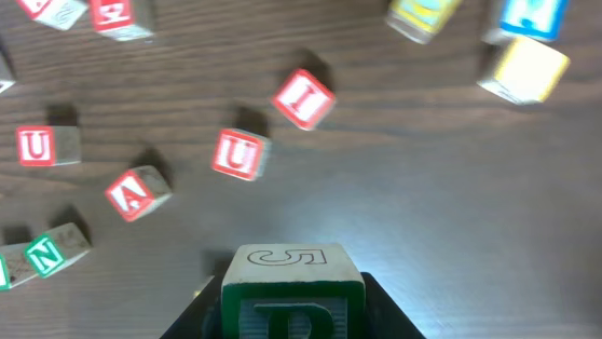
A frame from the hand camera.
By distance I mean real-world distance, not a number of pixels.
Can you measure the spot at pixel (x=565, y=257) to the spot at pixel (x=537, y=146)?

8.4 cm

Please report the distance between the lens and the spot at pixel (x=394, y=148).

26.2 cm

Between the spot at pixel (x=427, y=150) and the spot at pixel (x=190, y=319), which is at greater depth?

the spot at pixel (x=427, y=150)

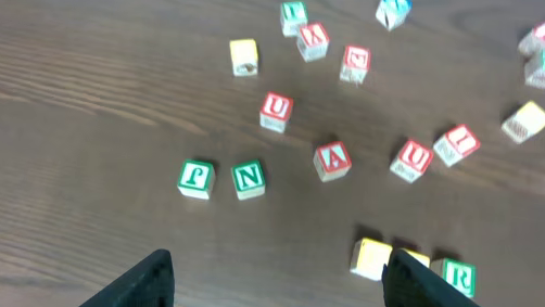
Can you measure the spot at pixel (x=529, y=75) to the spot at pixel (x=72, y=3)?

62.0 cm

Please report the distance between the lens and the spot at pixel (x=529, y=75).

45.1 cm

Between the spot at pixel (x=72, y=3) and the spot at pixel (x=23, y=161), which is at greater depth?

the spot at pixel (x=72, y=3)

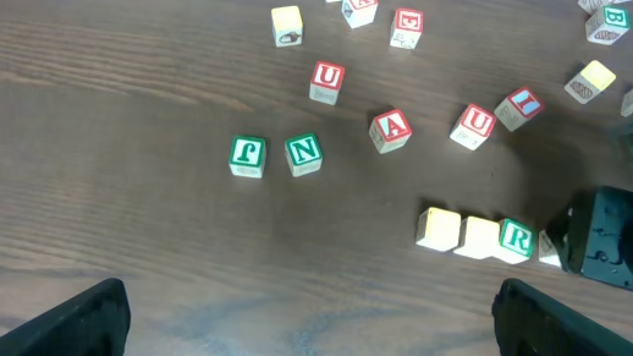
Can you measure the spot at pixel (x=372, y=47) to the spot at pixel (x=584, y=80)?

23.3 cm

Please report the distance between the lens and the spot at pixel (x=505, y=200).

40.6 cm

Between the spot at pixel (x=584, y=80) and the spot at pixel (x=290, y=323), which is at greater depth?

the spot at pixel (x=584, y=80)

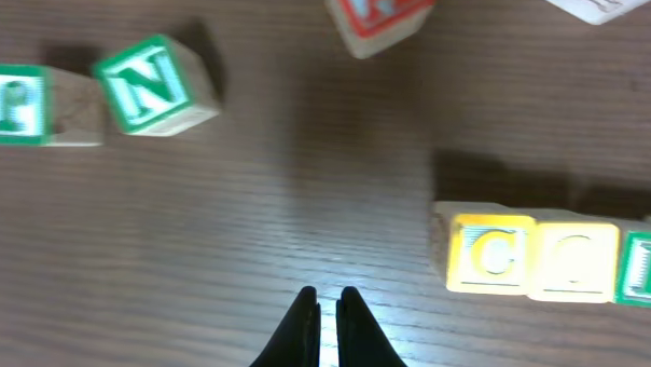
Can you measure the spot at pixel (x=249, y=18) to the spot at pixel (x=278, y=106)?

4.0 cm

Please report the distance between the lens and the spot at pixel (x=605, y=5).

13.2 cm

